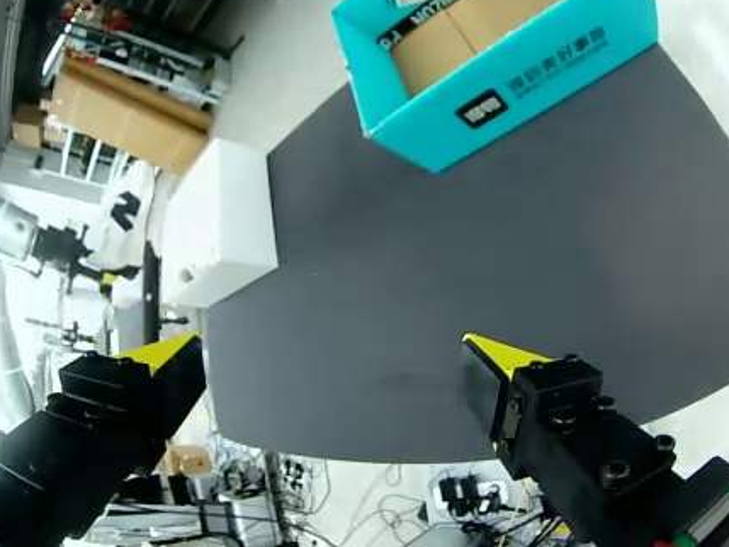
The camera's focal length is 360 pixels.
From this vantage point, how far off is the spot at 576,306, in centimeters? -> Somewhere near 36.7 cm.
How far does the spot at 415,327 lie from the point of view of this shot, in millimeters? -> 517 mm, roughly.
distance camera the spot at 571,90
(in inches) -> Approximately 14.1 in.
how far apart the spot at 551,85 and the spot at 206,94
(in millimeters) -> It's about 3615 mm.
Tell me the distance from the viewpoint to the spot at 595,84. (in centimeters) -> Roughly 34.3 cm.
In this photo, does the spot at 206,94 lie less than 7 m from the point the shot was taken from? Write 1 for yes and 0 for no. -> 1
